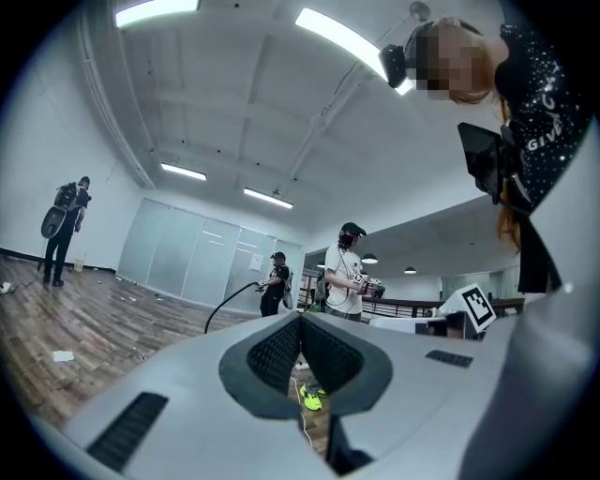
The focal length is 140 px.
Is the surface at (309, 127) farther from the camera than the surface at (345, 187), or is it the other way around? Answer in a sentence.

The surface at (345, 187) is deeper.

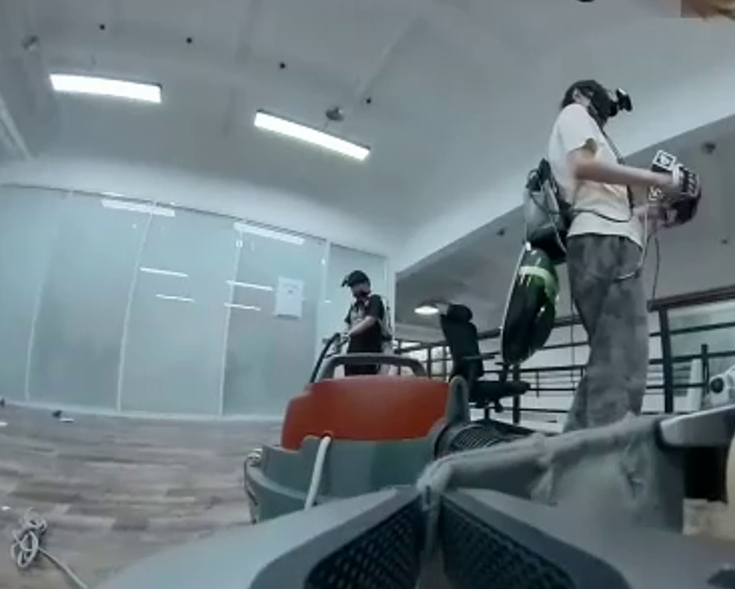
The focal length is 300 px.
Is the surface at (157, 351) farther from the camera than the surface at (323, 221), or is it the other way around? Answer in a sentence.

The surface at (323, 221) is deeper.

